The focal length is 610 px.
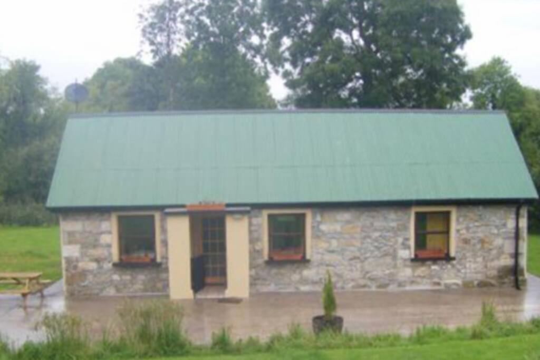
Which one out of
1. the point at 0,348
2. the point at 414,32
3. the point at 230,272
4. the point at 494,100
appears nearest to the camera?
the point at 0,348

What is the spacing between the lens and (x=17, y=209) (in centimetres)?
3119

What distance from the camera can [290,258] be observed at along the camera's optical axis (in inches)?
603

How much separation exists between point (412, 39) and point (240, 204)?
52.8 feet

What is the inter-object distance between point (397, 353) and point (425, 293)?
5.98 metres

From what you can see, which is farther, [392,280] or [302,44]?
[302,44]

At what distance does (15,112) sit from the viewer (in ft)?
122

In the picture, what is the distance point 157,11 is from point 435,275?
26.3 meters

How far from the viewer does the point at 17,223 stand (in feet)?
101

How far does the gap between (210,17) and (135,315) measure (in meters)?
26.9

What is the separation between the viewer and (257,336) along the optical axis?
11.0 meters

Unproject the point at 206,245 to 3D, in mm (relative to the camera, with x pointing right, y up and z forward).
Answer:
(-1649, -1697, 15922)

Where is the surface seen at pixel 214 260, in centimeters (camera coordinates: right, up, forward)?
(-143, -210, 1597)

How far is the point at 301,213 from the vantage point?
15.3m

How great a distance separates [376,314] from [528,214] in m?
15.4

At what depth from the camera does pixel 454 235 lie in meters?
15.5

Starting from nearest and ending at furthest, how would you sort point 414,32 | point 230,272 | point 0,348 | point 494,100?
point 0,348
point 230,272
point 414,32
point 494,100

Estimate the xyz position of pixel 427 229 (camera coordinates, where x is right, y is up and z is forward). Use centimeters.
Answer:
(403, -126, 1565)

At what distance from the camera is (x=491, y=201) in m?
15.4

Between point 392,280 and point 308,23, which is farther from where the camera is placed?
point 308,23

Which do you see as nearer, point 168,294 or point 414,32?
point 168,294

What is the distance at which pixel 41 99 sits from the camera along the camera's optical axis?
38000 millimetres

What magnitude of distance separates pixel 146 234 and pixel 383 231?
5.96m
